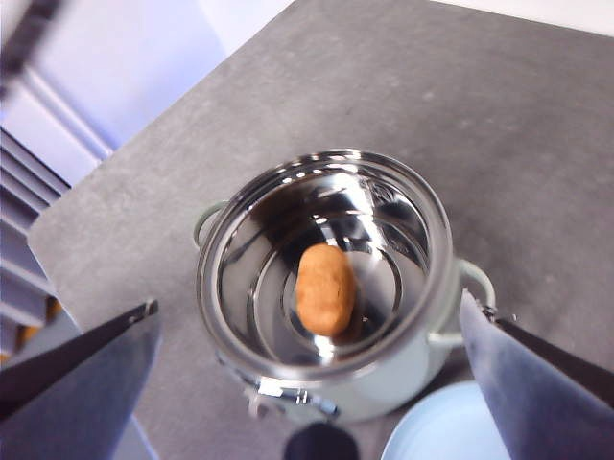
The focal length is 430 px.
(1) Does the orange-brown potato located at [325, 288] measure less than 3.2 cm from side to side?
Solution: no
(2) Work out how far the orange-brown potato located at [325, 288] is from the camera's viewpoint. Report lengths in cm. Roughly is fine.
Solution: 40 cm
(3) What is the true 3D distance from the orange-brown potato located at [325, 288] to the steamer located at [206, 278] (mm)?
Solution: 114 mm
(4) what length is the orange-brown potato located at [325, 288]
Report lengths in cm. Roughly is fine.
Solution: 9 cm
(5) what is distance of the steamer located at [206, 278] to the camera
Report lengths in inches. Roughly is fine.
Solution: 16 in
